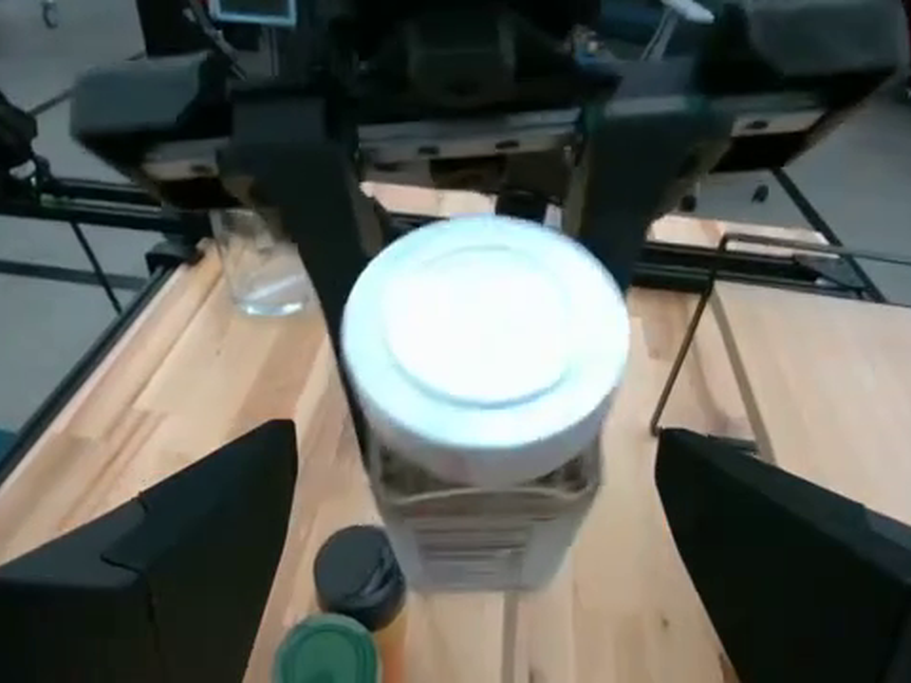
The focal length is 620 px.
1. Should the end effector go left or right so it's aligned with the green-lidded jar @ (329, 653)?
left
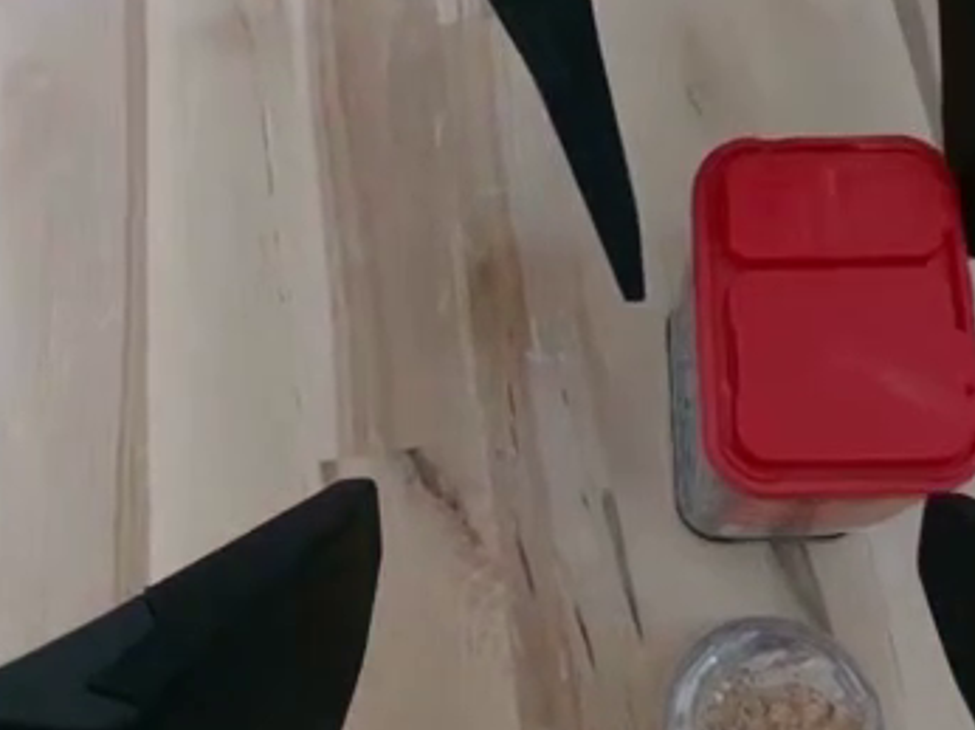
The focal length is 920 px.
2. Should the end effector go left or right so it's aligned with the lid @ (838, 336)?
right
